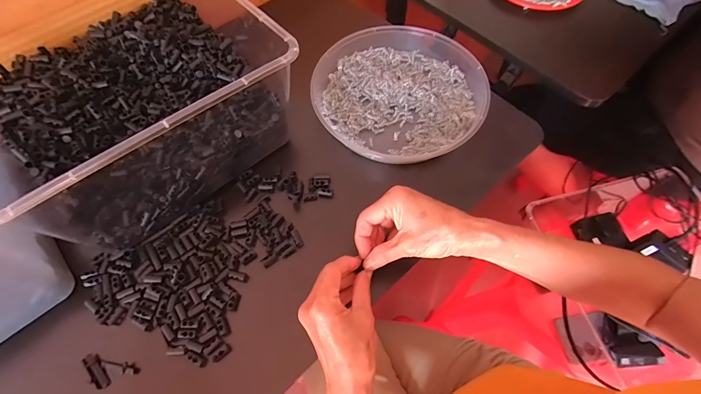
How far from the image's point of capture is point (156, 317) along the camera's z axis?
34.5cm

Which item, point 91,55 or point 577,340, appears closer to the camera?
point 91,55

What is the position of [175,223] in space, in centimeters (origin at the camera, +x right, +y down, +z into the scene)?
(-20.4, 3.1, 39.0)

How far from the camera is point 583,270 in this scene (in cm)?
30.4

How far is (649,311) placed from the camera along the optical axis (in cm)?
31.1

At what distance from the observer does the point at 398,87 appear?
477mm

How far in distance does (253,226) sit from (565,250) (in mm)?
322

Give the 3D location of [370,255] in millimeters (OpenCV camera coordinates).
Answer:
(19, 58, 332)

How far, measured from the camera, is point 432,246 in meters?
0.299

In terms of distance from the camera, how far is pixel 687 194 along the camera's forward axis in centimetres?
57.6

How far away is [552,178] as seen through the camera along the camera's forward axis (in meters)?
0.854

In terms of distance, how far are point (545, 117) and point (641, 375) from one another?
1.556 ft

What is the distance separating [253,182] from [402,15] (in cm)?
50.2

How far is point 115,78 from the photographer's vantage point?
0.407 metres

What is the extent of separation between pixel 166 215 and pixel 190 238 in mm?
37

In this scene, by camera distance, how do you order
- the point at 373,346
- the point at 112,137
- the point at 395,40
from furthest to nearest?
the point at 395,40 → the point at 112,137 → the point at 373,346

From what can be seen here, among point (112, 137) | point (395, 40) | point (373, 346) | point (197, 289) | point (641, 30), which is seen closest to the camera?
point (373, 346)

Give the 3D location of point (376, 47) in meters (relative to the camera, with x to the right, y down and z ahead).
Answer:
(0.041, -0.231, 0.519)

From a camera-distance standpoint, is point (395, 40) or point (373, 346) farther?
point (395, 40)

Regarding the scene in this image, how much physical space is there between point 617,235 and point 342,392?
2.081 ft

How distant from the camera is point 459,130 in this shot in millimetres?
446

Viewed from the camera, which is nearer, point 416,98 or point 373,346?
point 373,346

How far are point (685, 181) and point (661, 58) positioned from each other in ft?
0.708
